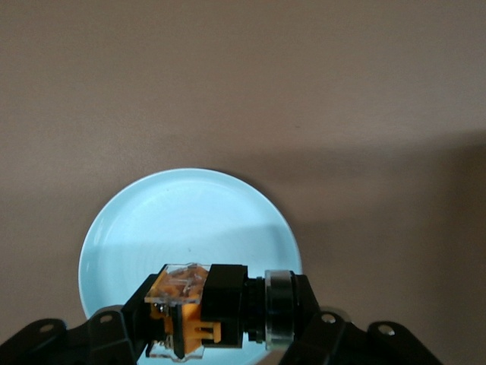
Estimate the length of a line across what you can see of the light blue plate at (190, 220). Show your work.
Real size ≈ 16.6 cm
Opposite edges: (80, 254), (279, 212)
Size in pixels = sqrt((279 - 80)^2 + (254 - 212)^2) = 203 px
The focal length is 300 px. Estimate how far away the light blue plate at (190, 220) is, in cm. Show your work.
Distance = focal length * real size / size in pixels = 300 * 16.6 / 203 = 24.5 cm
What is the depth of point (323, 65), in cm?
25.6
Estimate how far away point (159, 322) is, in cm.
12.4
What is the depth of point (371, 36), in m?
0.256
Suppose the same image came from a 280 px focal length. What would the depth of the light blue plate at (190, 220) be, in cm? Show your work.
Distance = focal length * real size / size in pixels = 280 * 16.6 / 203 = 22.9 cm
